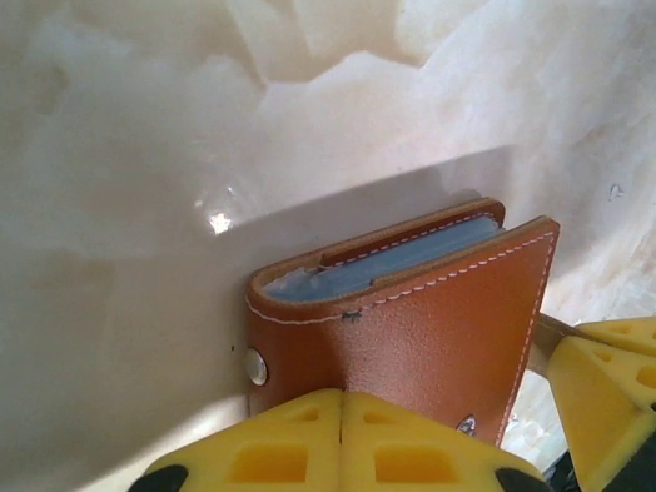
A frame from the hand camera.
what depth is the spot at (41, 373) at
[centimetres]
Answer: around 7.0 centimetres
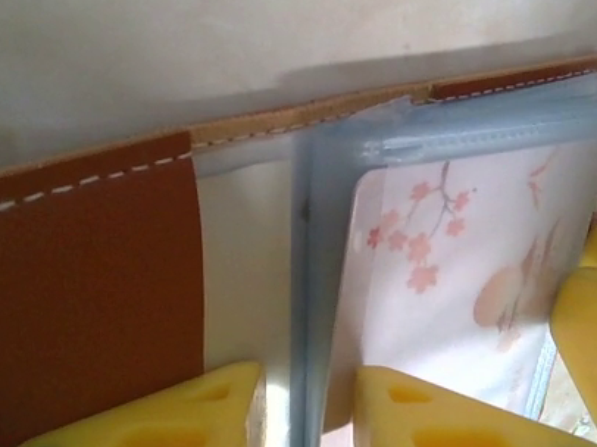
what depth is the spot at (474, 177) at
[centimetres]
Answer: around 8.6 centimetres
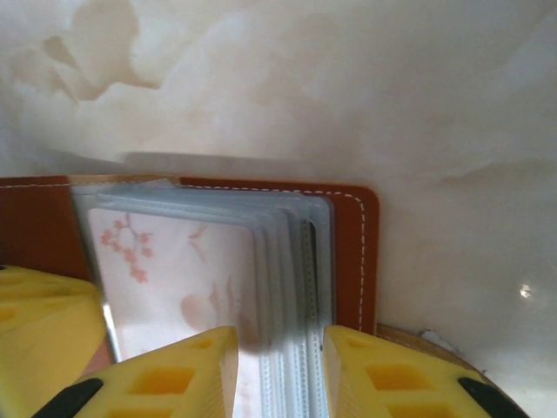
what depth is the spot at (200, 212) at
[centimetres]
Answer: around 8.8 centimetres
